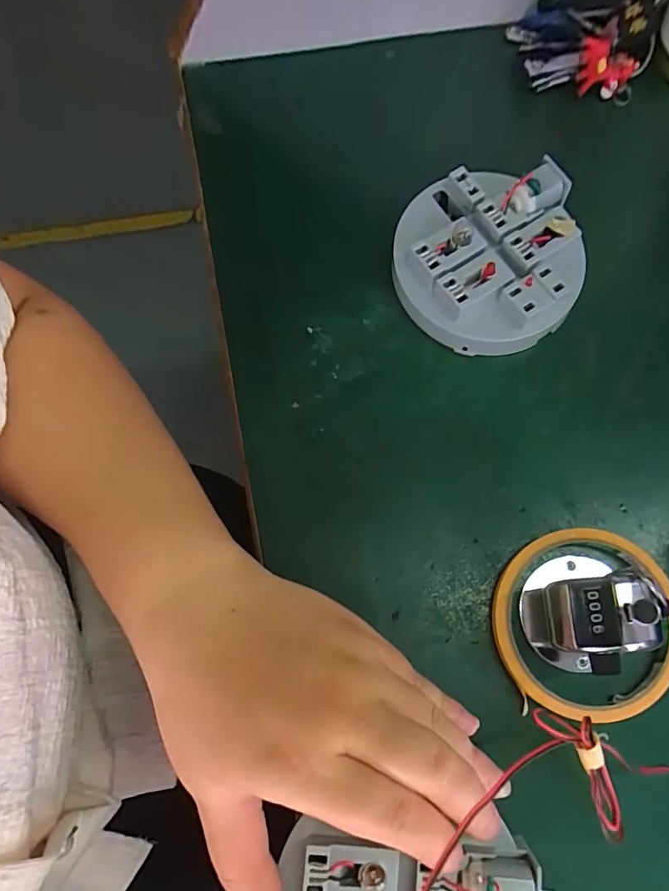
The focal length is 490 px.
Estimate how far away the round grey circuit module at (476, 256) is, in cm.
26.4
